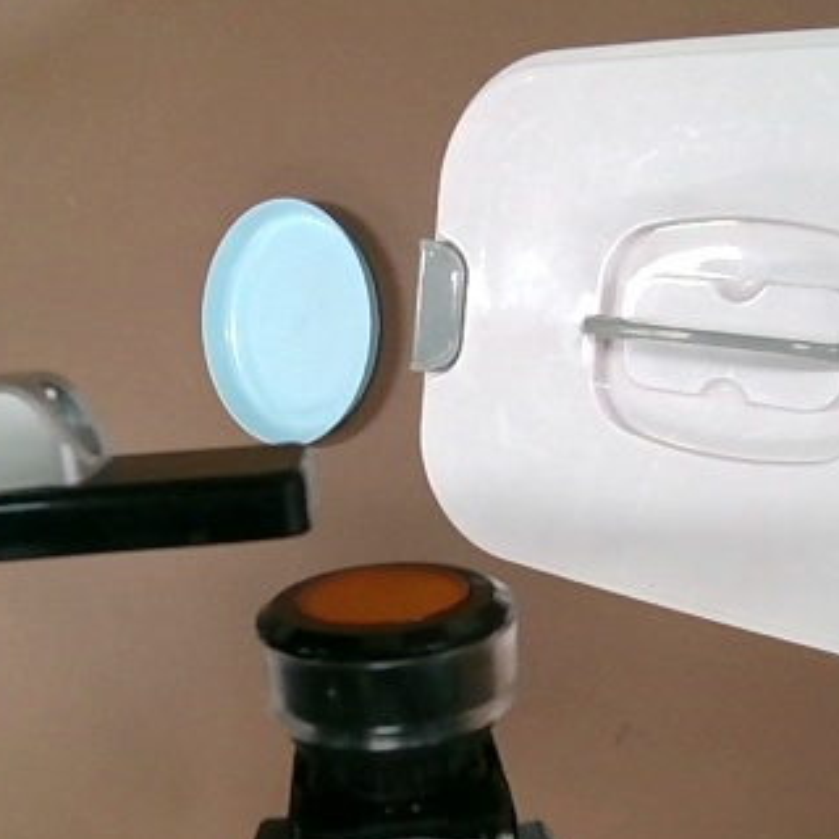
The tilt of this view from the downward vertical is 40 degrees.
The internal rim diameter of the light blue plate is 6.3in.
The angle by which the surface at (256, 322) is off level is 1 degree.
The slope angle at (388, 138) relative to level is 0 degrees.
